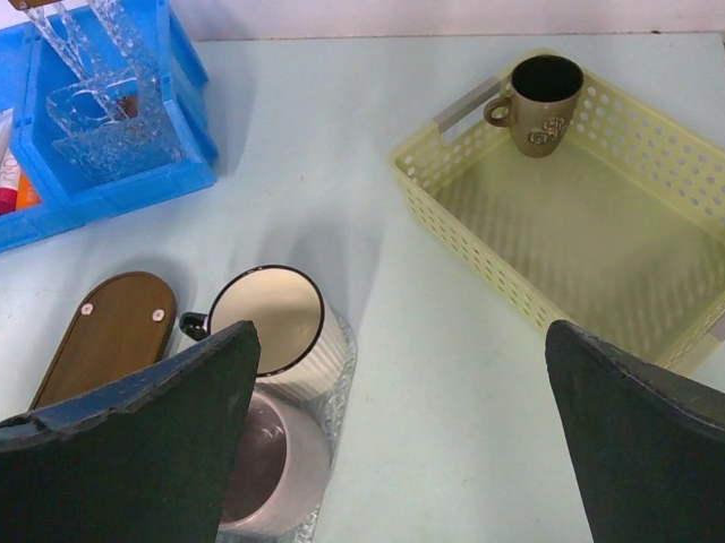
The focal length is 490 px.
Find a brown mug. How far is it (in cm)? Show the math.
Position in the image: (532, 112)
Edges: (510, 79), (569, 123)
Apparent size = sqrt((569 - 510)^2 + (123 - 79)^2) = 74 px
Physical size ≈ 7.1 cm
Depth = focal length * physical size / apparent size = 490 * 7.1 / 74 = 47.0 cm
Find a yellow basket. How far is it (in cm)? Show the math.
Position in the image: (632, 236)
Edges: (532, 322), (655, 111)
Apparent size = sqrt((655 - 532)^2 + (322 - 111)^2) = 244 px
Physical size ≈ 21.8 cm
Depth = focal length * physical size / apparent size = 490 * 21.8 / 244 = 43.8 cm
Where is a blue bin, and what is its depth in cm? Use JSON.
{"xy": [95, 198], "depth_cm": 49.6}
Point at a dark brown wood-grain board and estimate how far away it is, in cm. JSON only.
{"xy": [116, 338], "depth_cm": 44.8}
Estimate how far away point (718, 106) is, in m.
0.529
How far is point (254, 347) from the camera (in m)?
0.145
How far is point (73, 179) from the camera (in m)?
0.505
